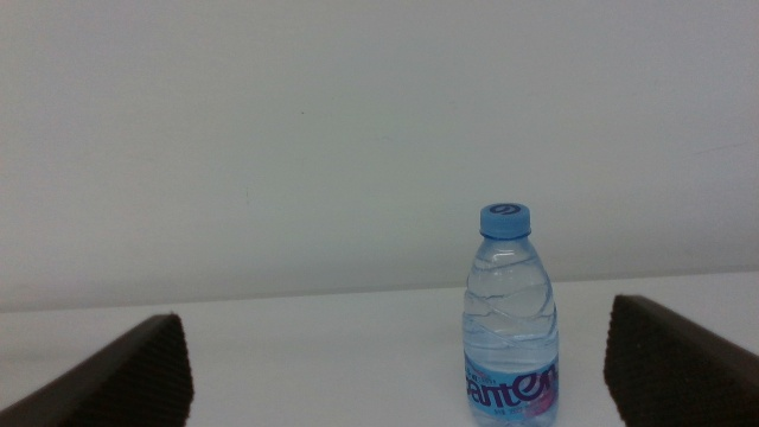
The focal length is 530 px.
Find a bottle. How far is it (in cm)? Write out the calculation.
Pixel: (510, 307)
Edges: (464, 314), (555, 314)
Span in pixels = 555 - 464 = 91 px
Physical span ≈ 5.8 cm
Distance from the camera = focal length · physical span / span in pixels = 530 · 5.8 / 91 = 33.8 cm
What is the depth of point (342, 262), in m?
0.658
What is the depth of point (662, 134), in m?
0.586
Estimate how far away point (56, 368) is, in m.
0.518
